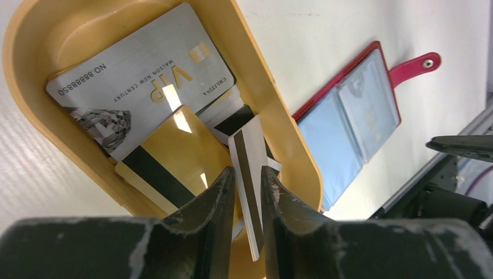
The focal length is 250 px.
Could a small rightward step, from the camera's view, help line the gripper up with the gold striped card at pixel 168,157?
No
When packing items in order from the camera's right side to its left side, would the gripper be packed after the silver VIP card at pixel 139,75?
No
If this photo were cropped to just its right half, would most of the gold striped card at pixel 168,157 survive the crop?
No
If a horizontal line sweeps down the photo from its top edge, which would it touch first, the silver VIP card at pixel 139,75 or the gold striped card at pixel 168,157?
The silver VIP card
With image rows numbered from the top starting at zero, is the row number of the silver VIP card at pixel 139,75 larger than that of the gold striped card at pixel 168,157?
No
